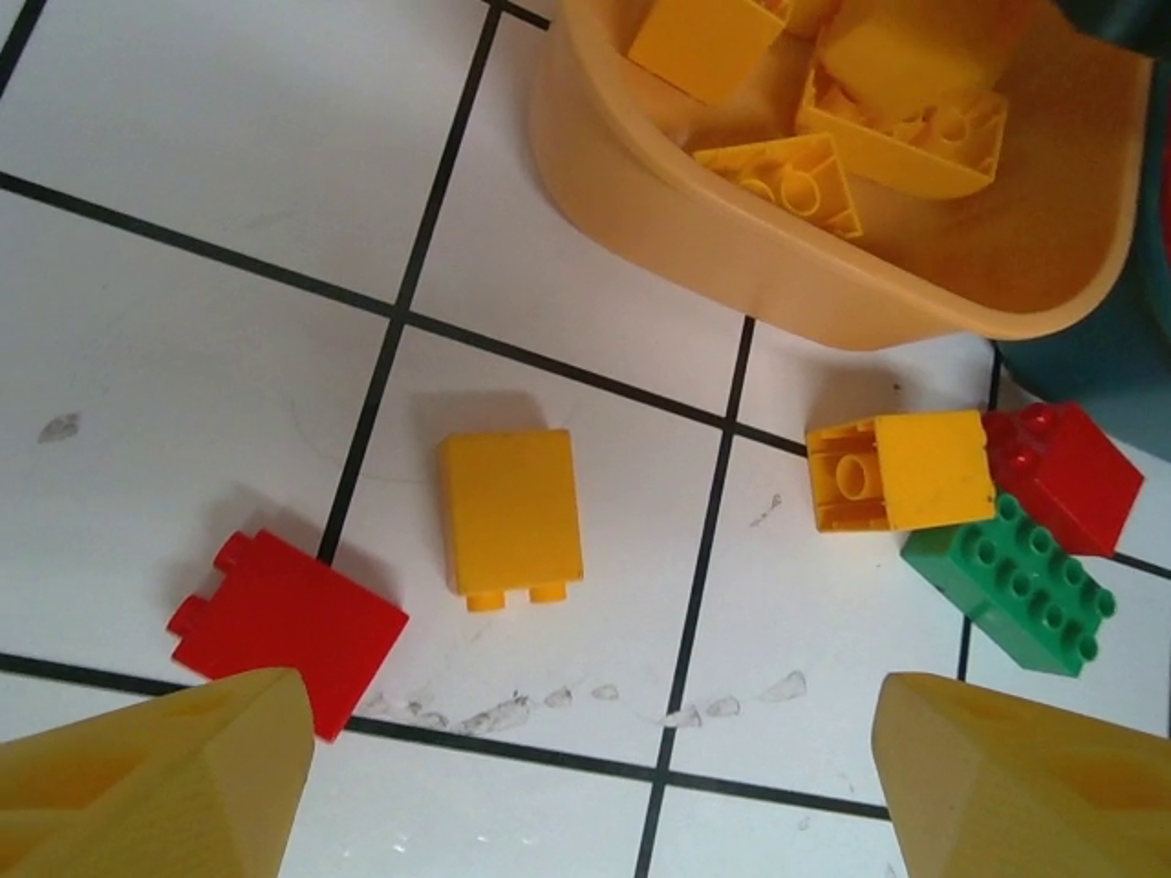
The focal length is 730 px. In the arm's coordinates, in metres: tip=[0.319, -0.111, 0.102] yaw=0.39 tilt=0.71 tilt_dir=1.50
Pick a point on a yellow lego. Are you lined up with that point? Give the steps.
Yellow lego: pixel (511, 514)
Where the gripper would land, going straight down: (454, 636)
Error right in the picture: about 0.010 m
Error up in the picture: about 0.029 m
Picture right, in the arm's axes = (cos(yaw), sin(yaw)) = (cos(0.39), sin(0.39)) = (0.925, 0.380)
Picture up, in the arm's axes = (-sin(yaw), cos(yaw)) = (-0.380, 0.925)
Move = error right * picture right + error up * picture up = 0.010 * (0.925, 0.380) + 0.029 * (-0.380, 0.925) = (-0.002, 0.031) m
Target = tip + move = (0.319, -0.111) + (-0.002, 0.031) = (0.317, -0.080) m
Length of the move = sqrt((-0.002)^2 + 0.031^2) = 0.031 m
Lined up (within 0.02 m)? 0.031 >= 0.02, so no
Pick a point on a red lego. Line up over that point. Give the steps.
Red lego: pixel (288, 631)
Where the gripper would land, going straight down: (454, 636)
Error right in the picture: about -0.039 m
Error up in the picture: about 0.004 m
Picture right, in the arm's axes = (cos(yaw), sin(yaw)) = (cos(0.39), sin(0.39)) = (0.925, 0.380)
Picture up, in the arm's axes = (-sin(yaw), cos(yaw)) = (-0.380, 0.925)
Move = error right * picture right + error up * picture up = -0.039 * (0.925, 0.380) + 0.004 * (-0.380, 0.925) = (-0.038, -0.011) m
Target = tip + move = (0.319, -0.111) + (-0.038, -0.011) = (0.281, -0.122) m
Length of the move = sqrt((-0.038)^2 + (-0.011)^2) = 0.040 m
Lined up to begin with (within 0.02 m)? 0.040 >= 0.02, so no
